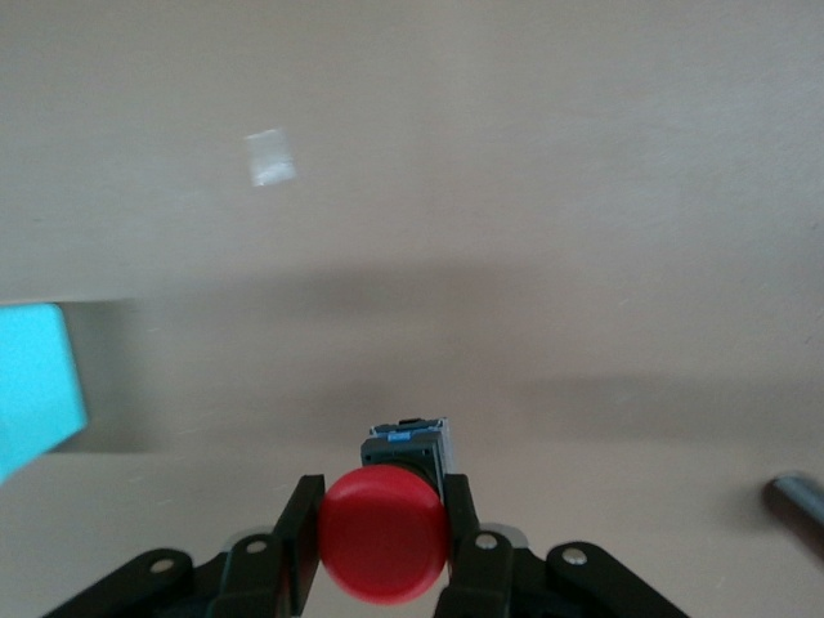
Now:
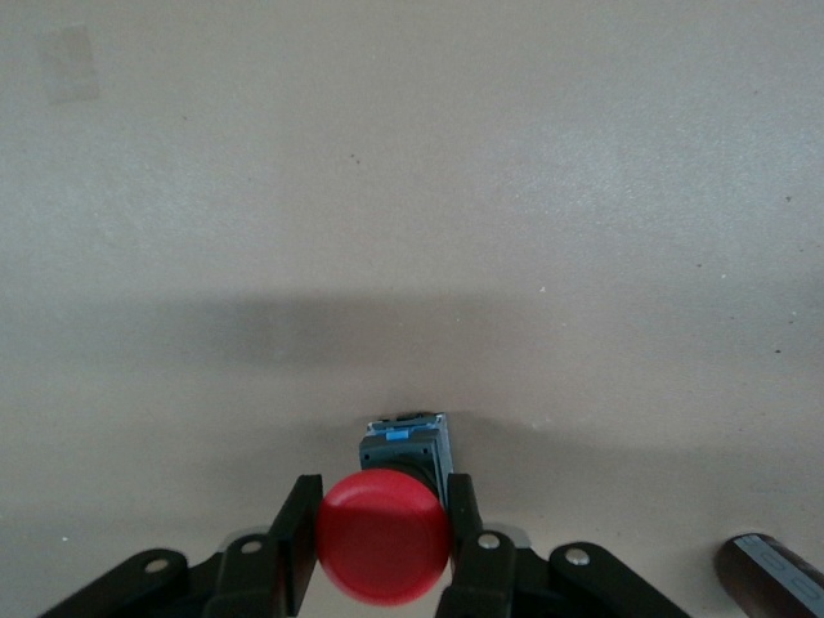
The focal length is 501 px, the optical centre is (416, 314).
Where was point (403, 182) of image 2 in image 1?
[515, 230]
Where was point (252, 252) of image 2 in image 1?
[405, 285]
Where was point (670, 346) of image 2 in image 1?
[721, 341]
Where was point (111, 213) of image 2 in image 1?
[302, 261]
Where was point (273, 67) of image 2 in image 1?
[416, 153]
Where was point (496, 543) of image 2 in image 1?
on the gripper
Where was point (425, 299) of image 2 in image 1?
[534, 313]
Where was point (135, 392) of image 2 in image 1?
[323, 386]
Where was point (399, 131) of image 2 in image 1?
[511, 194]
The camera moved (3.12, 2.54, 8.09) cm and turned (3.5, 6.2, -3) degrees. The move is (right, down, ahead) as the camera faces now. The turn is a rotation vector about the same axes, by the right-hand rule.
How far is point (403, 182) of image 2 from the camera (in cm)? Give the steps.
In image 1: (515, 230)
Lens distortion: small
With the camera's turn undone = (515, 230) rotated by (-3.5, -6.2, 3) degrees = (462, 266)
Parallax in y = 266 - 182 = 84 px
Pixels from centre = 266 - 314 = -48 px
Depth = (focal length * move down - pixels from centre * move ahead) / parallax = (501 * 2.54 - (-48) * 8.09) / 84 = (1272.54 - (-388.32)) / 84 = 1660.86 / 84 = 19.8 cm
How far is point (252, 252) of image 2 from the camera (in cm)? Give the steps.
In image 1: (405, 285)
Lens distortion: small
With the camera's turn undone = (405, 285) rotated by (-3.5, -6.2, 3) degrees = (351, 314)
Parallax in x = 351 - 252 = 99 px
Pixels from centre = 351 - 416 = -65 px
Depth = (focal length * move right - pixels from centre * move ahead) / parallax = (501 * 3.12 - (-65) * 8.09) / 99 = (1563.12 - (-525.85)) / 99 = 2088.97 / 99 = 21.1 cm
